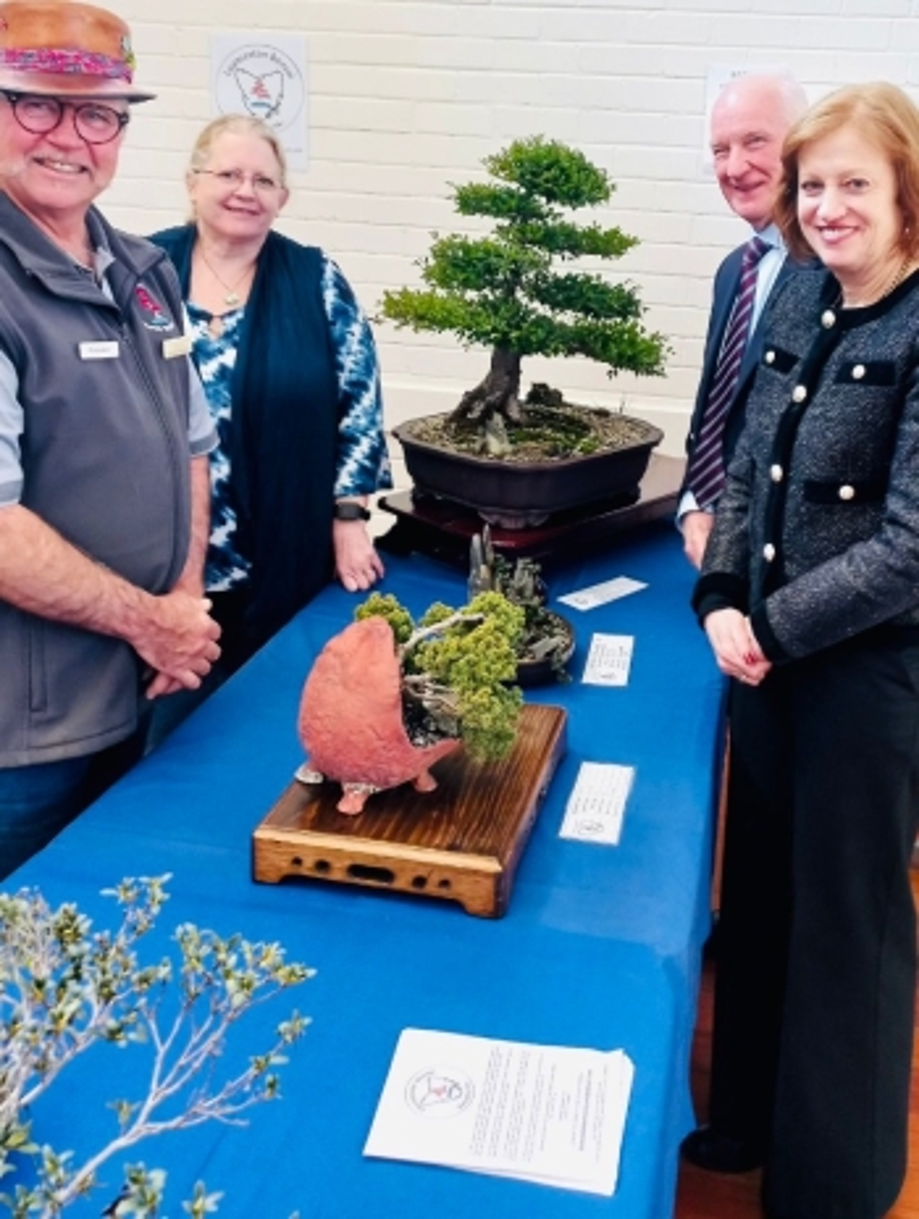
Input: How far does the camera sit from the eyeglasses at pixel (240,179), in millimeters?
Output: About 3370 millimeters
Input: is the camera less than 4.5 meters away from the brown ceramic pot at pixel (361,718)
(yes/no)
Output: Yes
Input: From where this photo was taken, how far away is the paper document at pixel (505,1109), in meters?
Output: About 2.09 meters
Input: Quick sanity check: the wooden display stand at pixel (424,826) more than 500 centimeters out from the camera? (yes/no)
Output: No
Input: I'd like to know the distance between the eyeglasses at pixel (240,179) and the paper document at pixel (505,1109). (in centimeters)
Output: About 189 centimeters
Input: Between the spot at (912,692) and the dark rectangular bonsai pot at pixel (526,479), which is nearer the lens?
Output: The spot at (912,692)
